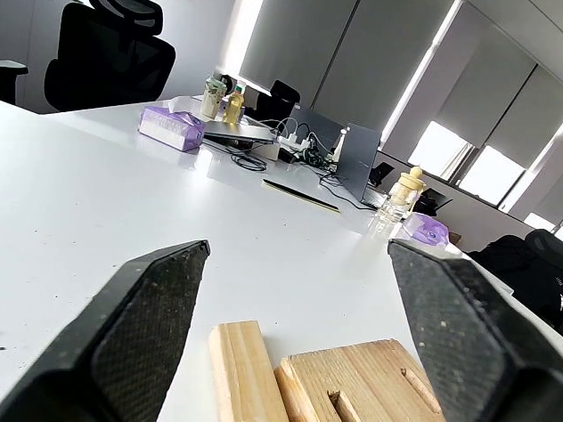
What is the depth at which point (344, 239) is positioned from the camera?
529 millimetres

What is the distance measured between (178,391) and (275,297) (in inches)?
5.20

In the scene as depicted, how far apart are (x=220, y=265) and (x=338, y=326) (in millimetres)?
141

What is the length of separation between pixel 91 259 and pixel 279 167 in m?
0.71

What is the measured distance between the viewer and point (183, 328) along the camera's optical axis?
8.0 centimetres

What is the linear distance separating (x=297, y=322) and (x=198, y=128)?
520mm

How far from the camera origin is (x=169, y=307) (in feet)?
0.24

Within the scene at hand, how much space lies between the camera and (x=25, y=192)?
0.27 metres

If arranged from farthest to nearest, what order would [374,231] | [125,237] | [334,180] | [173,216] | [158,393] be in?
[334,180] → [374,231] → [173,216] → [125,237] → [158,393]

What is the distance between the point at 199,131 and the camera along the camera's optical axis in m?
0.64

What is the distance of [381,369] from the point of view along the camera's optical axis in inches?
8.27

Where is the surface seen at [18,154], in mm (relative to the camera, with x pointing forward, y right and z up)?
(320, -297, 63)

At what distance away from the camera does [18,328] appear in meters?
0.15

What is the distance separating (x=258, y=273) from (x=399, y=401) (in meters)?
0.17

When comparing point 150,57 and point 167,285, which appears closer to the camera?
point 167,285

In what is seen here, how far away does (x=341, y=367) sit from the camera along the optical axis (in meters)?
0.20

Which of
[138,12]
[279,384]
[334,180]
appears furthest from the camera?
[138,12]

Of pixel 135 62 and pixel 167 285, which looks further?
pixel 135 62

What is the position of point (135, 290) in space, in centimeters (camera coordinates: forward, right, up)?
(6.1, -3.2, -1.8)

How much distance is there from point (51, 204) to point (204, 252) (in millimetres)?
254

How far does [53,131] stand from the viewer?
0.42m

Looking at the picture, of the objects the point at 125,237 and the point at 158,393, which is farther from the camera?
the point at 125,237

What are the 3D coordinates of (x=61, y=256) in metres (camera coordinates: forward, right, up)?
(0.215, -0.171, -0.036)
